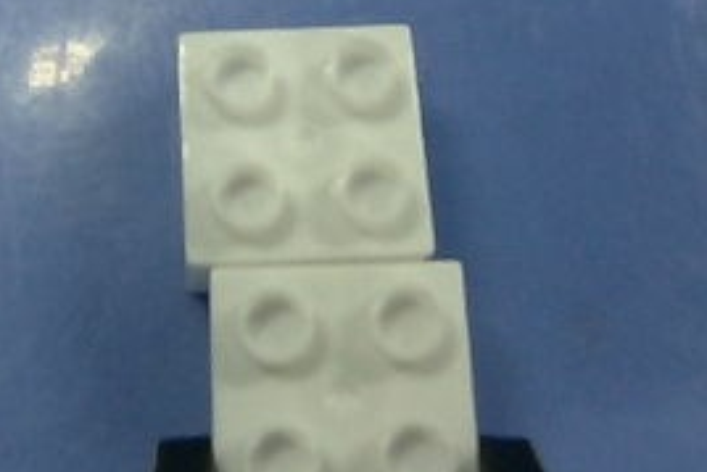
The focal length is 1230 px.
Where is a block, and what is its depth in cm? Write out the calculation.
Location: (344, 410)
Endpoints: (213, 403), (469, 394)
Span in pixels = √((469 − 213)² + (403 − 394)²) = 256 px
True span ≈ 3.1 cm
Depth = focal length × true span / span in pixels = 1230 × 3.1 / 256 = 14.9 cm
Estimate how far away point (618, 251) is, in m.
0.177
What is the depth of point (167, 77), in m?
0.184
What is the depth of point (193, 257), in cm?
15.4
